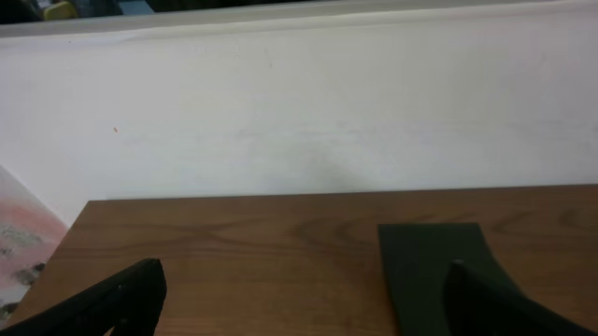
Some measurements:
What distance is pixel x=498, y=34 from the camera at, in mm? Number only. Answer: 491
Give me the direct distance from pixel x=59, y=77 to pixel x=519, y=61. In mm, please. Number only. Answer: 846
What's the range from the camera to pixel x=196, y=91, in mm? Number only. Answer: 585
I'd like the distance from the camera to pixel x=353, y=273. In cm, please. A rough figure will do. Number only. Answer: 56
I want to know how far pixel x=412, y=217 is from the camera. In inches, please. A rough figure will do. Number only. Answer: 25
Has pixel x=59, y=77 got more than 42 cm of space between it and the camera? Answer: yes
